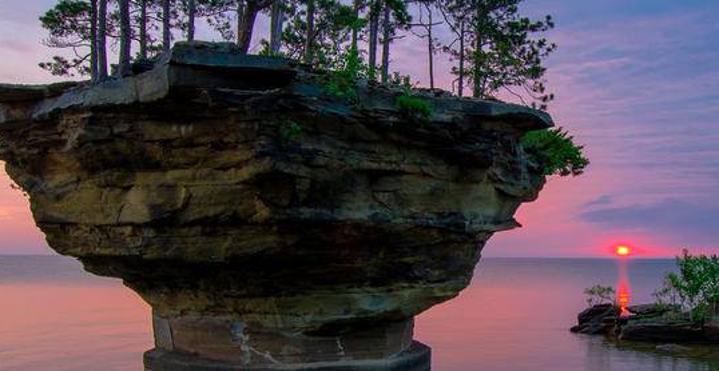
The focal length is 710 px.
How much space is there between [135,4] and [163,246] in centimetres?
1130

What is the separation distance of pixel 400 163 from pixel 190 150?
5.50m

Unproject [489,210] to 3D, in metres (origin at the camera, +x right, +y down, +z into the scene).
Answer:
(4.36, 0.78, 23.01)

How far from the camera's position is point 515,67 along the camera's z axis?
3146 cm

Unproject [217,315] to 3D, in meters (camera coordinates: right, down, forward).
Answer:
(-4.14, 3.90, 23.23)

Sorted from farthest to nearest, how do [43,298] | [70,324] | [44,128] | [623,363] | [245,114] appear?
1. [43,298]
2. [70,324]
3. [623,363]
4. [44,128]
5. [245,114]

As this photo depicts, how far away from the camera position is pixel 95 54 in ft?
83.6

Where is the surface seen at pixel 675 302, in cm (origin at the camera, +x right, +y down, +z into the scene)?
(1963, 726, 4195)

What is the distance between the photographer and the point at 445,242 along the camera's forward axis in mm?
22343

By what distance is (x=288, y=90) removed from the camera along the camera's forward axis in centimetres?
1747

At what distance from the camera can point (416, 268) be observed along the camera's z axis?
22.3 meters

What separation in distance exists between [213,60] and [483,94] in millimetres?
17376

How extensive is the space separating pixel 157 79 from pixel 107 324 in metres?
34.5

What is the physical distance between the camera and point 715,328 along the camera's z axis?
34.3 metres

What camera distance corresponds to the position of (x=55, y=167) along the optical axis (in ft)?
74.0

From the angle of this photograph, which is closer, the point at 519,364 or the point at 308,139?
the point at 308,139

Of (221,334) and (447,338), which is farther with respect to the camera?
(447,338)

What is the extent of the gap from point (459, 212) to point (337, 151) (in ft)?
16.3

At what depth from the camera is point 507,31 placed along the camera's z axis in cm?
3118

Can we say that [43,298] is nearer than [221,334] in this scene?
No

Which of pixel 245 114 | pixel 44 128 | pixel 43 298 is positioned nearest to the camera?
pixel 245 114

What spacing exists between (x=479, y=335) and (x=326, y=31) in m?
20.2

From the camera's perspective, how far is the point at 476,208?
22.5 m
